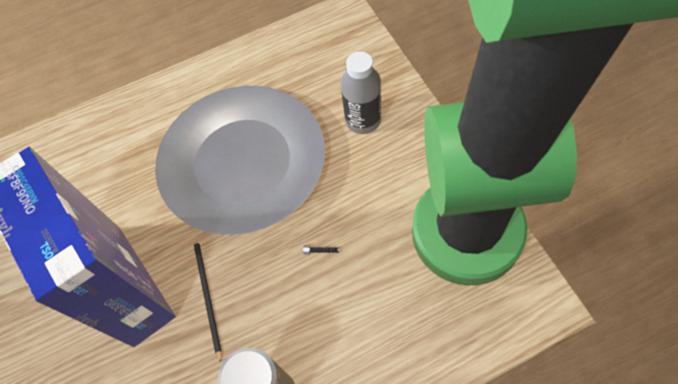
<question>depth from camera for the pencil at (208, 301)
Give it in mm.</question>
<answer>654 millimetres</answer>
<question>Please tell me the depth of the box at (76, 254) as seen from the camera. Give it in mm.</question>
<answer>478 millimetres</answer>
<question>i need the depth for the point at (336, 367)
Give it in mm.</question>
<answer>617 millimetres</answer>
